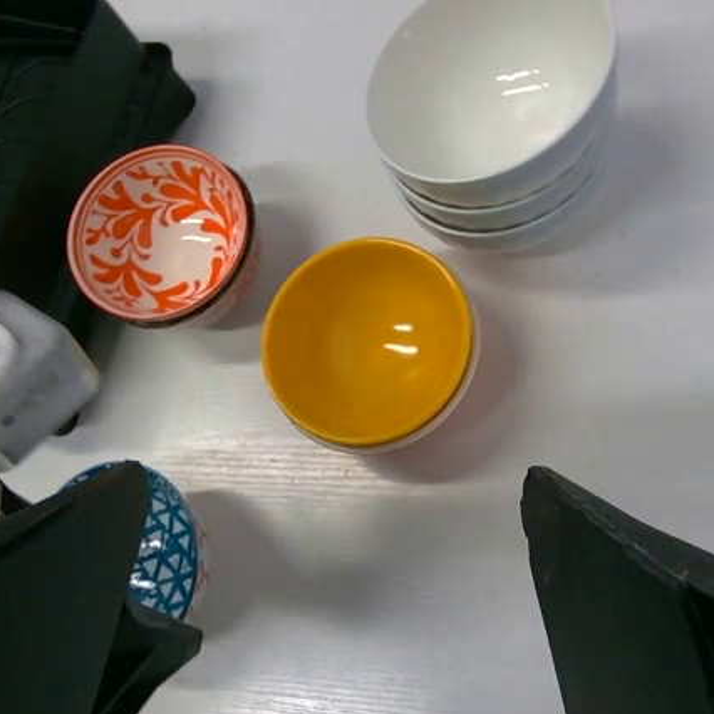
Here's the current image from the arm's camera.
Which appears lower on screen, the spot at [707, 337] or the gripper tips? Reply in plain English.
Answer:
In the frame, the gripper tips appear lower than the spot at [707, 337].
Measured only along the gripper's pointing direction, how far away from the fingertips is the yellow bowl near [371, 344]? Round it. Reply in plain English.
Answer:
The along-axis distance from the fingertips to the yellow bowl near [371, 344] works out to 0.18m.
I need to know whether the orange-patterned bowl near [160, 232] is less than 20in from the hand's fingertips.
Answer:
Yep.
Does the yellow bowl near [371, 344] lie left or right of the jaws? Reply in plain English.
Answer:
Relative to my fingers, the yellow bowl near [371, 344] is on my right.
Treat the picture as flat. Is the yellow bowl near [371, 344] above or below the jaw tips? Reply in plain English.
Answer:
The yellow bowl near [371, 344] appears above the jaw tips in the picture.
